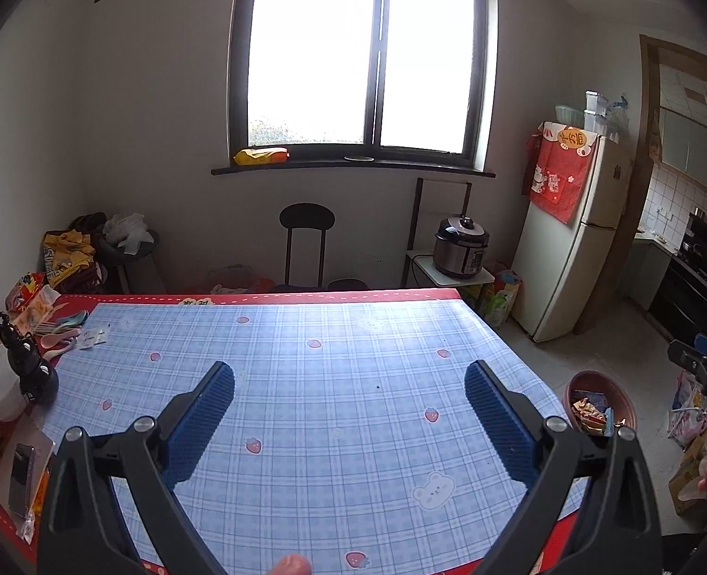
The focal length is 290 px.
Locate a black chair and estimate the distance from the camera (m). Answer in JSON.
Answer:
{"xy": [306, 241], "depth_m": 1.491}

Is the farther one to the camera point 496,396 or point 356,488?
point 356,488

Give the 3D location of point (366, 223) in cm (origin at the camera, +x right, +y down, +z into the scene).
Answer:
(7.0, -34.5, 153.9)

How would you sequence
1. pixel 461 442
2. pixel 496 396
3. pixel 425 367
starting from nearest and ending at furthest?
pixel 496 396
pixel 461 442
pixel 425 367

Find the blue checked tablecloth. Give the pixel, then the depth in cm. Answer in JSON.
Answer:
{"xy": [332, 359], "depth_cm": 55.8}

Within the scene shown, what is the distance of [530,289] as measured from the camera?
1.658 m

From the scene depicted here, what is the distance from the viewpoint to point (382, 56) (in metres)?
1.145

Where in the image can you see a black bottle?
[29, 369]

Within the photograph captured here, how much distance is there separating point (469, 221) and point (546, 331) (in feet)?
3.102

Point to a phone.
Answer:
[19, 472]

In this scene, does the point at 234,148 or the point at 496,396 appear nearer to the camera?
the point at 496,396

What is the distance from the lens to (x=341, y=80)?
120.2 centimetres

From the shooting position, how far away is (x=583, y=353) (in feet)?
5.117

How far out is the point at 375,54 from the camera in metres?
1.136

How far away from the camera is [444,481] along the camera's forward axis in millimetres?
349

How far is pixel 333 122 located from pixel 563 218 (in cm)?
138.2

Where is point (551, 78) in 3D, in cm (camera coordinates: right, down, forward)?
(132.2, -137.9, 119.1)

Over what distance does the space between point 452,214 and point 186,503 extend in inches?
69.88

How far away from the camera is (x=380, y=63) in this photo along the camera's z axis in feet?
3.835

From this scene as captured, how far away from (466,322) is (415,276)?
3.242ft

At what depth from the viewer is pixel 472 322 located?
668 millimetres
